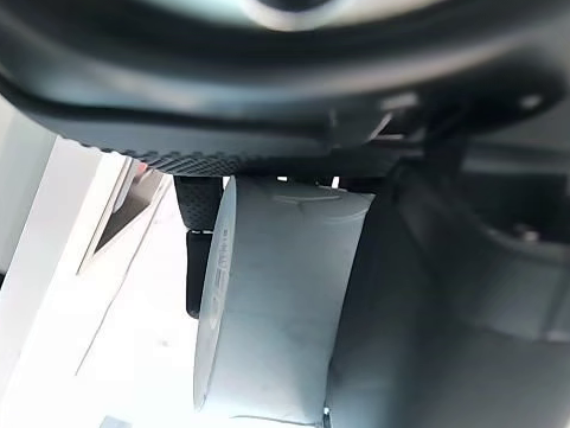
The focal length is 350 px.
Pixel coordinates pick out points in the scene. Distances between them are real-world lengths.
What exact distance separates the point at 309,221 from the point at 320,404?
0.041m

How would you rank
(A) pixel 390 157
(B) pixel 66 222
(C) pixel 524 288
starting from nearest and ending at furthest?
(C) pixel 524 288
(A) pixel 390 157
(B) pixel 66 222

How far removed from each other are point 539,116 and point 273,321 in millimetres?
56

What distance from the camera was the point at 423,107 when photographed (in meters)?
0.049

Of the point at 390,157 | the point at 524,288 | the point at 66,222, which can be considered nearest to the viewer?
the point at 524,288

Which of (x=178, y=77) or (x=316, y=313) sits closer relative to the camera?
(x=178, y=77)

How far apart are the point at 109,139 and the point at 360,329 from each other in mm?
53

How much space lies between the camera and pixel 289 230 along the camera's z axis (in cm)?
8.2

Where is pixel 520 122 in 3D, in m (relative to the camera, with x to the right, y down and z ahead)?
(0.030, -0.011, 0.048)

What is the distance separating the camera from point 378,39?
0.043m

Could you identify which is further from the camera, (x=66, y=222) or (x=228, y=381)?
(x=66, y=222)

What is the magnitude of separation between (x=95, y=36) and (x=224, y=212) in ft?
0.201

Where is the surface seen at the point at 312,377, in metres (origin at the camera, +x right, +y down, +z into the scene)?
(0.006, 0.036, 0.074)

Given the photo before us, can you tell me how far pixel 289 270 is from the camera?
0.077 m

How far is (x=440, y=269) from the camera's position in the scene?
0.139 ft

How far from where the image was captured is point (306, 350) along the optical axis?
0.241ft

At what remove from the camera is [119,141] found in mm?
59

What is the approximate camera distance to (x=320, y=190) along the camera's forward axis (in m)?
0.093

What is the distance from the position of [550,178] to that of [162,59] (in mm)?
49

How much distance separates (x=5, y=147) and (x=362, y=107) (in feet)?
1.182

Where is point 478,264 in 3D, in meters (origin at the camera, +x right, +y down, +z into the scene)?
(0.021, 0.006, 0.039)

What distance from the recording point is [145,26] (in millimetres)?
43

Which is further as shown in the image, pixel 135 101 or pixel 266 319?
pixel 266 319
